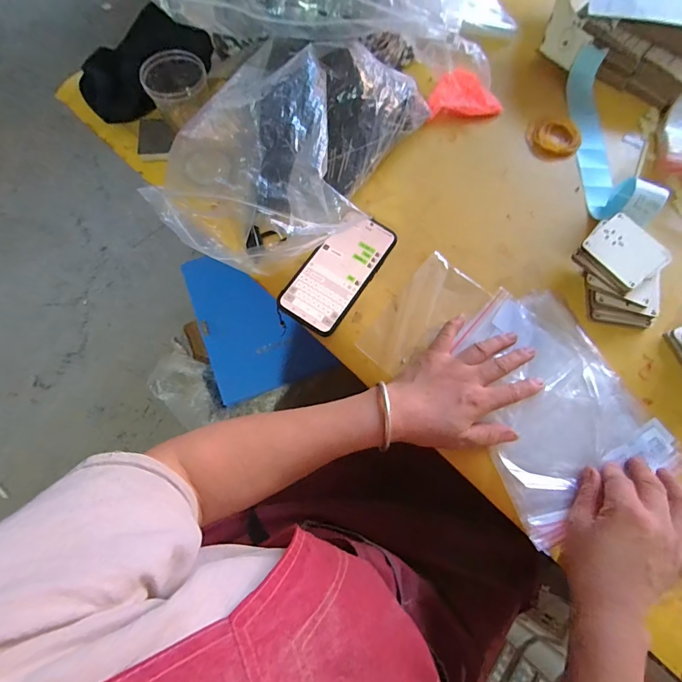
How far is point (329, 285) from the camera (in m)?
0.463
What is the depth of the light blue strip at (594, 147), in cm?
52.3
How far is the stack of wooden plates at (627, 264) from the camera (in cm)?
46.0
